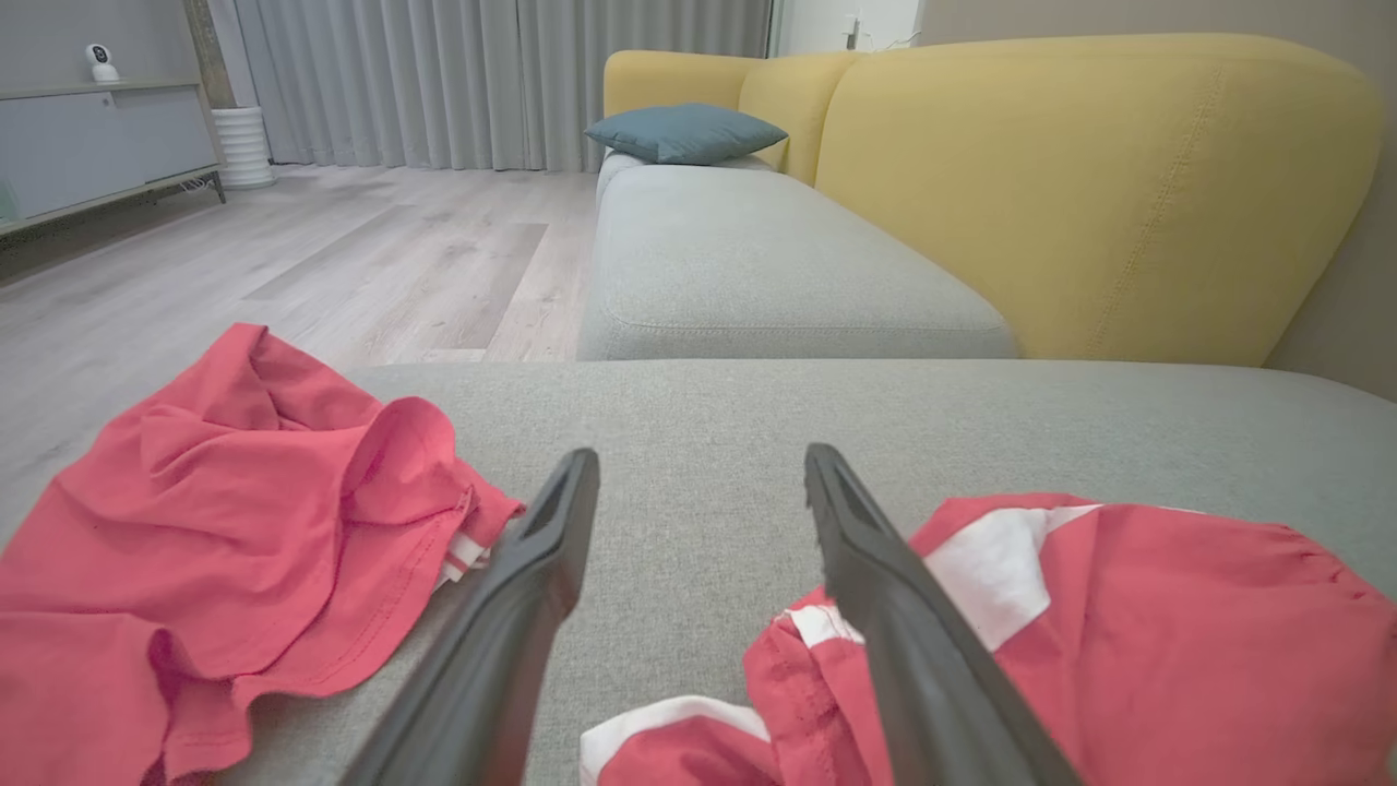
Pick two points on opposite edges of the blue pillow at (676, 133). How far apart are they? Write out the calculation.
True size ~ 64.9 cm
Endpoints: (585, 133), (786, 133)
Size in the image = 786 - 585 = 201 px
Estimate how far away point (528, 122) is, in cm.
324.7
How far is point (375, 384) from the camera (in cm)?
41.1
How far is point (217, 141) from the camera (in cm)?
224.2
